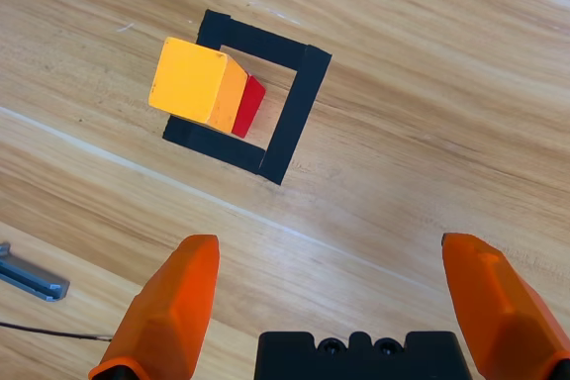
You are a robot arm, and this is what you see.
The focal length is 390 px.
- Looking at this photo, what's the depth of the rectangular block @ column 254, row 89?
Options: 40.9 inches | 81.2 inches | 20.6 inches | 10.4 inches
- 10.4 inches
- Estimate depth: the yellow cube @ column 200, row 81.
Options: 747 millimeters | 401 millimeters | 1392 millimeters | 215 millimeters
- 215 millimeters
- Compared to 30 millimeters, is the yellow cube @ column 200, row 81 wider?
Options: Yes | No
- Yes
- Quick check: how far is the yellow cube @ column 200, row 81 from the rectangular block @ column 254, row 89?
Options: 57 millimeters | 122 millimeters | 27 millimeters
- 57 millimeters
